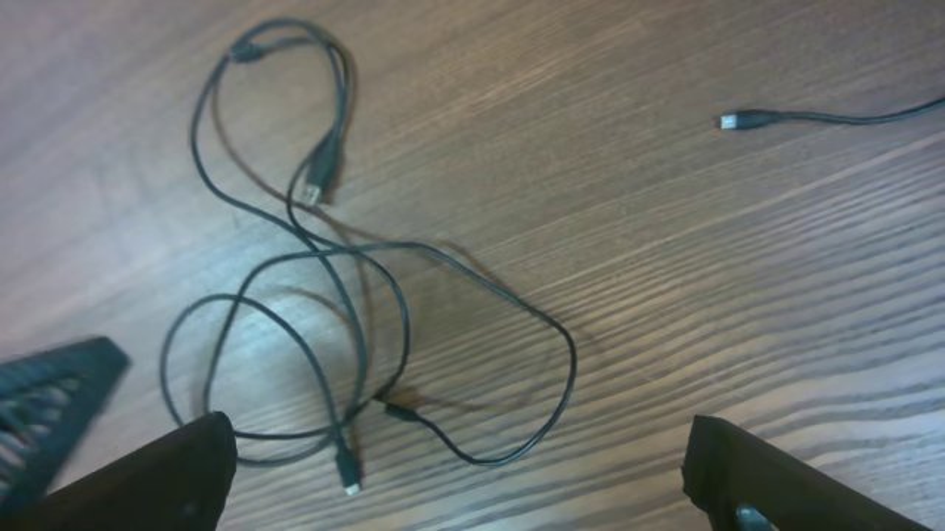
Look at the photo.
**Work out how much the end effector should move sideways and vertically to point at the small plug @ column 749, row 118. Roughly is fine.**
6 in to the right, then 1 in up

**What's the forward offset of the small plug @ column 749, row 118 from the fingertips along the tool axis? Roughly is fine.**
around 8 in

